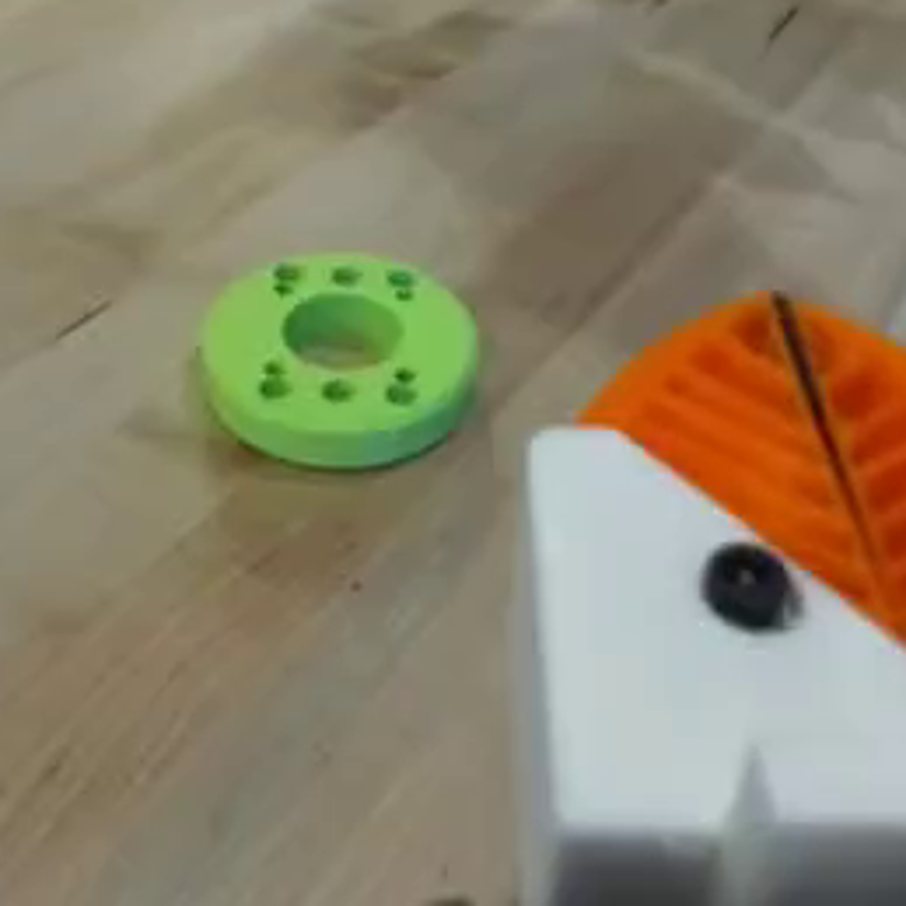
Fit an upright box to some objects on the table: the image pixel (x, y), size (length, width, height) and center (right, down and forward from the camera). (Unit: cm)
1. green plastic ring: [337, 358], [8.4, 8.3, 2.0], [-3.6, -2.9, 41.0] cm

